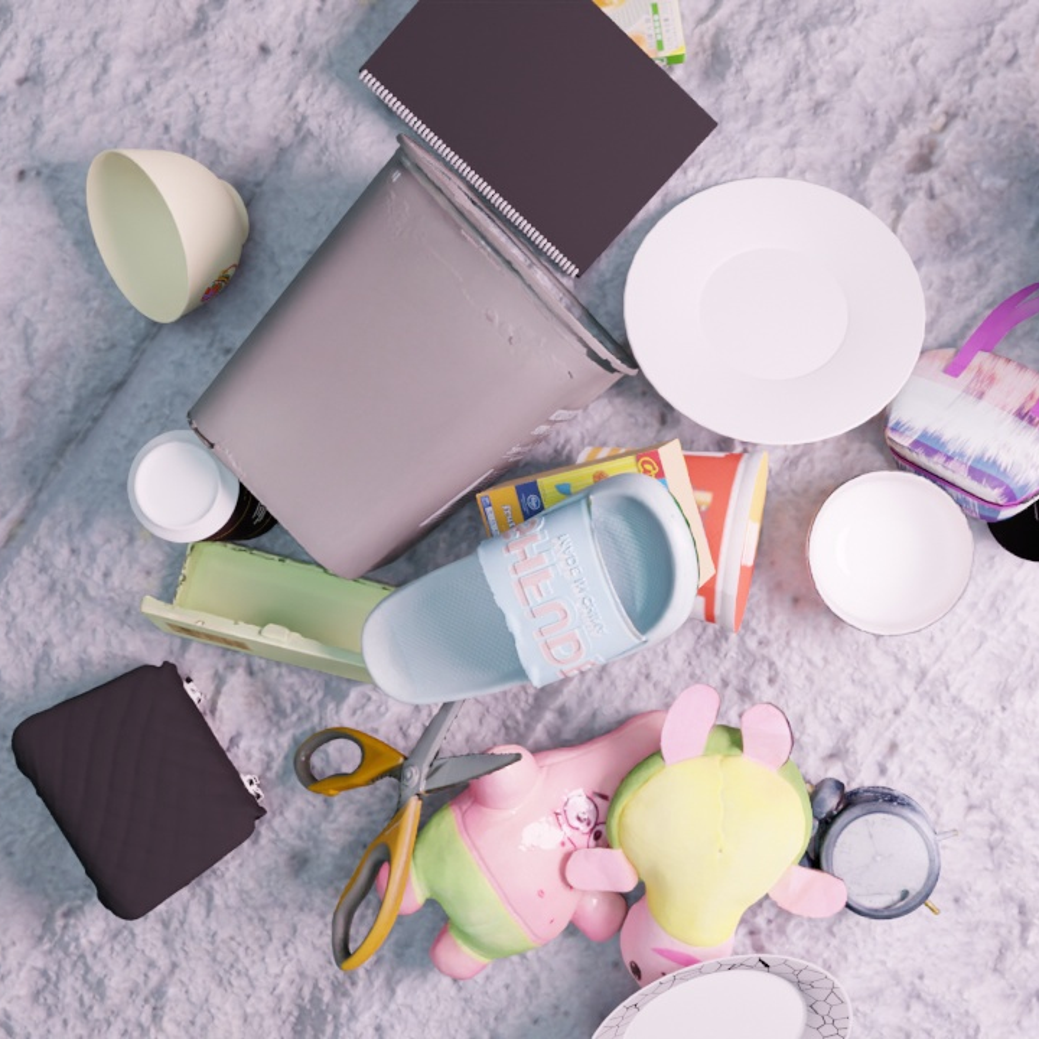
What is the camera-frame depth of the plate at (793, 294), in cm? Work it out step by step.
Edges: (622, 311), (926, 311)
Actual span across the line of sight ≈ 21.1 cm
Apparent span = 926 - 622 = 304 px
Focal length ≈ 1320 px
Depth = focal length × actual span / apparent span = 1320 × 21.1 / 304 = 91.6 cm
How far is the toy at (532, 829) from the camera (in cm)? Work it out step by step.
Edges: (665, 712), (443, 973)
Actual span across the line of sight ≈ 23.5 cm
Apparent span = √((665 - 443)² + (973 - 712)²) = 343 px
Depth = focal length × actual span / apparent span = 1320 × 23.5 / 343 = 90.4 cm
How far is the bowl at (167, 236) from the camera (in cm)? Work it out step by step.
Edges: (165, 150), (165, 323)
Actual span across the line of sight ≈ 12.0 cm
Apparent span = 323 - 150 = 173 px
Depth = focal length × actual span / apparent span = 1320 × 12.0 / 173 = 91.6 cm
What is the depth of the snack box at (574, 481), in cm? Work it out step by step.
Edges: (478, 512), (699, 512)
Actual span across the line of sight ≈ 13.8 cm
Apparent span = 699 - 478 = 221 px
Depth = focal length × actual span / apparent span = 1320 × 13.8 / 221 = 82.4 cm
